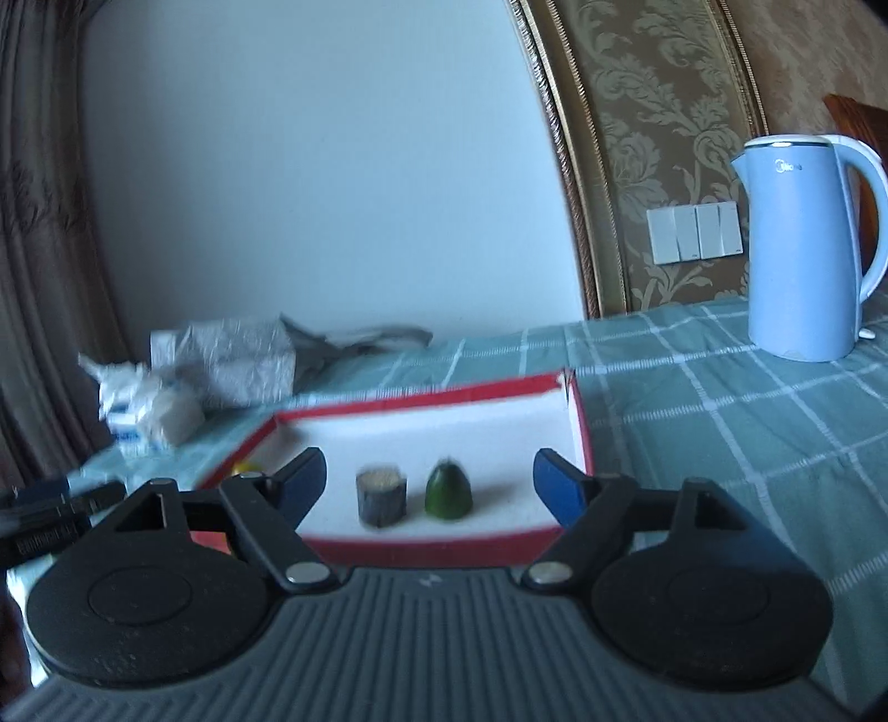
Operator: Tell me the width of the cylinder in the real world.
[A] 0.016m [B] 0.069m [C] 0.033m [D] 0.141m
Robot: C
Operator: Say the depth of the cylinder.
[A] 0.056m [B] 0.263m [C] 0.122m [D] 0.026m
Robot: B
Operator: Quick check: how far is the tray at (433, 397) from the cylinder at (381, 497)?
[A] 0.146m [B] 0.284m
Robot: A
